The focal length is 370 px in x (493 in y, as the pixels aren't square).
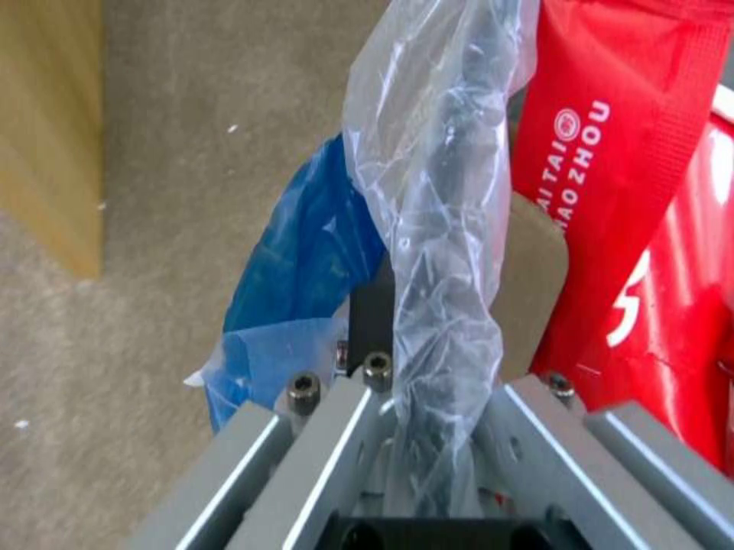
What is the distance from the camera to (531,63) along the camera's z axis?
10.9 cm

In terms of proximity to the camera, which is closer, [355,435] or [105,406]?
[355,435]

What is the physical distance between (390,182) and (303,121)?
449 millimetres

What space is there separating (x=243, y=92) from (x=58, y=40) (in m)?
0.201

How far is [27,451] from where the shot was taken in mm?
350

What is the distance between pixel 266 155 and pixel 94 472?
1.062 ft

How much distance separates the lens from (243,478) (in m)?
0.072

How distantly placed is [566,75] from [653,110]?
0.080 feet

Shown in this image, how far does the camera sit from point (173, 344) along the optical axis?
40.5 centimetres

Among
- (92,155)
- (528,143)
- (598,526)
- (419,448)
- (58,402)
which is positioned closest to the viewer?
(598,526)

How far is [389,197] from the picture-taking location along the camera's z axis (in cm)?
10.8

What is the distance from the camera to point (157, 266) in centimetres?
42.4

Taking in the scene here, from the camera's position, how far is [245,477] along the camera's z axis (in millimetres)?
73

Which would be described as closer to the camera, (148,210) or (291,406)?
(291,406)

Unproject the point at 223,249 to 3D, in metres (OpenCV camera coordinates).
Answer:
(-0.171, -0.025, 0.447)

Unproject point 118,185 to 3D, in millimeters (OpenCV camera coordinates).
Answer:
(-295, -82, 443)

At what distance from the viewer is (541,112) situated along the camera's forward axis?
0.120m

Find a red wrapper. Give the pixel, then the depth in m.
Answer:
(582,192), 0.121 m
